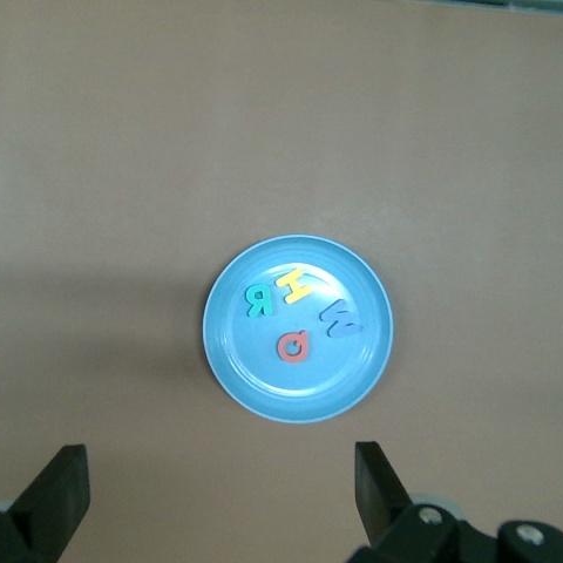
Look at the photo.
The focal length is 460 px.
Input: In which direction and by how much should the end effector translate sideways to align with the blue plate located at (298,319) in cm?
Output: right 6.4 centimeters
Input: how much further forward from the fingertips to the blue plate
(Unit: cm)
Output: 33.2 centimeters
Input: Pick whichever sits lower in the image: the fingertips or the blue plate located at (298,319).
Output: the fingertips
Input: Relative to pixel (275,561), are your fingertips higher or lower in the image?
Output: higher
